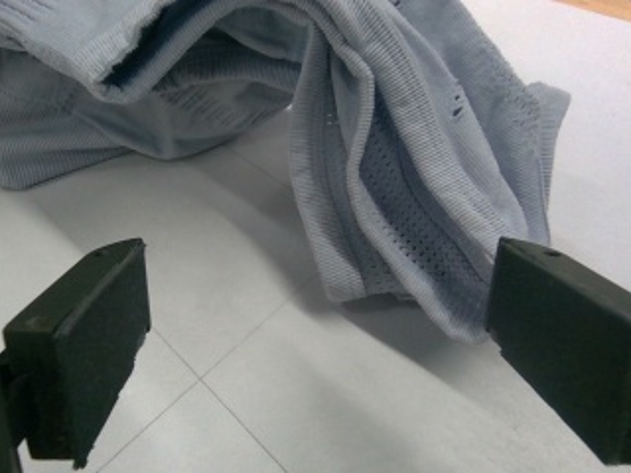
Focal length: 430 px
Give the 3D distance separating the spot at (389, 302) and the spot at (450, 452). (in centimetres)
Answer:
5.7 centimetres.
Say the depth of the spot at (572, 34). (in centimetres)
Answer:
32.3 centimetres.
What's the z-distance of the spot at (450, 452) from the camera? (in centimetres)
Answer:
14.6 centimetres.
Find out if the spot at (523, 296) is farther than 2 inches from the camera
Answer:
Yes.
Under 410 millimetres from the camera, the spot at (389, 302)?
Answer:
Yes.
